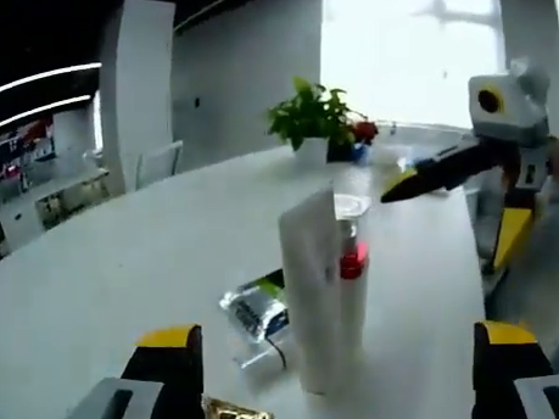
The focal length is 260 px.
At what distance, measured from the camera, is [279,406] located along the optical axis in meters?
0.183

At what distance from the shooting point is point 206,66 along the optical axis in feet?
8.656

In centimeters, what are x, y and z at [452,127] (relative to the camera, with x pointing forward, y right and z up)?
(169.4, 138.8, 70.4)

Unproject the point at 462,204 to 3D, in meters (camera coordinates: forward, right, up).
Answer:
(0.574, 0.493, 0.018)

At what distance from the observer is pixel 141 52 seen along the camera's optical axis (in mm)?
1957

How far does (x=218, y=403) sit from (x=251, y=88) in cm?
270.9

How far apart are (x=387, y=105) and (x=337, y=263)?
2214 mm

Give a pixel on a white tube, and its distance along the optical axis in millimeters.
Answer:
(313,288), 123 millimeters

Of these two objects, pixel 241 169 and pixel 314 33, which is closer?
pixel 241 169

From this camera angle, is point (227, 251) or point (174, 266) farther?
point (227, 251)

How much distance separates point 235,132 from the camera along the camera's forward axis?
272.7cm

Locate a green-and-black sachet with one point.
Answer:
(255, 308)

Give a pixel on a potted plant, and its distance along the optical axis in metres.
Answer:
(317, 118), 0.925 metres

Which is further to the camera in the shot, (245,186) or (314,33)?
(314,33)

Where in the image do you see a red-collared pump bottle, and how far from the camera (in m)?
(351,271), 0.168 m

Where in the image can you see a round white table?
[87, 295]

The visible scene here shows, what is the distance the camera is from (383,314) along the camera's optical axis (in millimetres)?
274

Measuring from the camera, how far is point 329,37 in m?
1.972

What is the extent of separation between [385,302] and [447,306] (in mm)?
84

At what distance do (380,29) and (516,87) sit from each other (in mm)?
2290

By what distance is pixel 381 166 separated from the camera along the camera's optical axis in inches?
30.45

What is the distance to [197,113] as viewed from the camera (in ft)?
9.487
